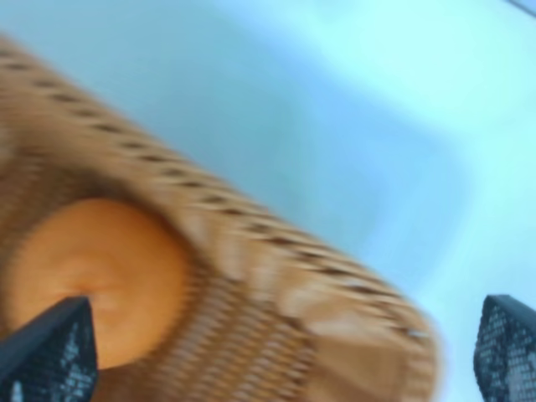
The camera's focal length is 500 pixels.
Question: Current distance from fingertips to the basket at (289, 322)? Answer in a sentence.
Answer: The Euclidean distance from the gripper fingertips to the basket is 0.168 m.

